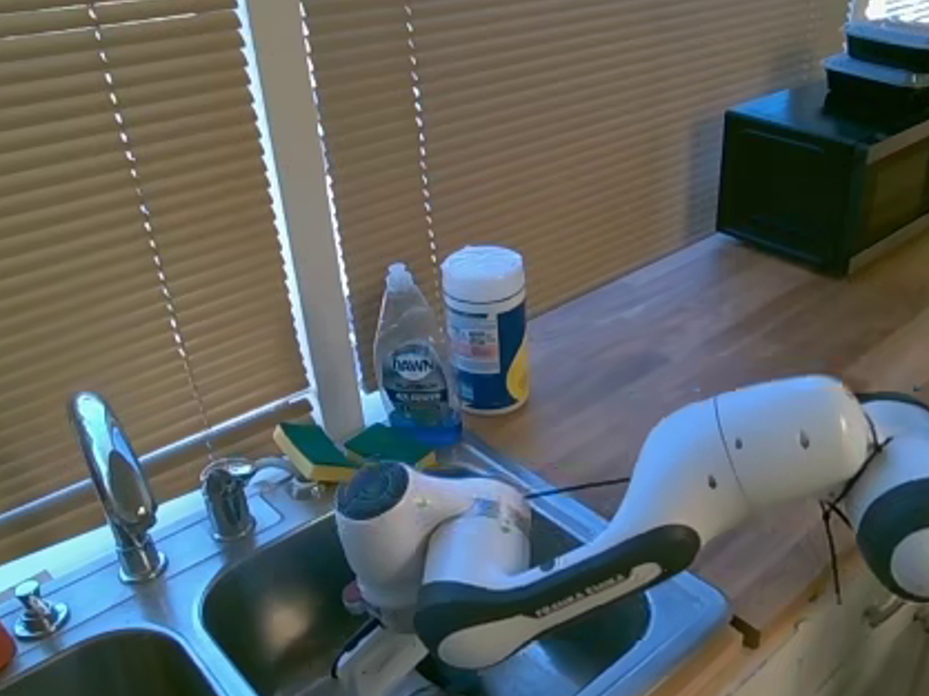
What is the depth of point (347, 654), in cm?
88.2
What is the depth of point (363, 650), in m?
0.887
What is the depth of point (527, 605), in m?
0.743
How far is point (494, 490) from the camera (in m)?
0.842
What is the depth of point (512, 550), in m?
0.807
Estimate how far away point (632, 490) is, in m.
0.752
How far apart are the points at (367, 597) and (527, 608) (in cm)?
20.7
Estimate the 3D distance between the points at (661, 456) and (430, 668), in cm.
42.6
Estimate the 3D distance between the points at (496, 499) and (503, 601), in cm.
11.5
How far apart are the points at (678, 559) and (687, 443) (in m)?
0.095
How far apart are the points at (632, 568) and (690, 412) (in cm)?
14.0
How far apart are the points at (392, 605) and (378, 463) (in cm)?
14.6
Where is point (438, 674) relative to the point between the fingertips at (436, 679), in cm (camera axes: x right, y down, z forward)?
0.6, -1.3, -2.2
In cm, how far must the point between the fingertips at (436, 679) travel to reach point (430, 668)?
5.1
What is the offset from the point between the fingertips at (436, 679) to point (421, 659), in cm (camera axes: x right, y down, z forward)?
-0.8, -4.5, -6.5
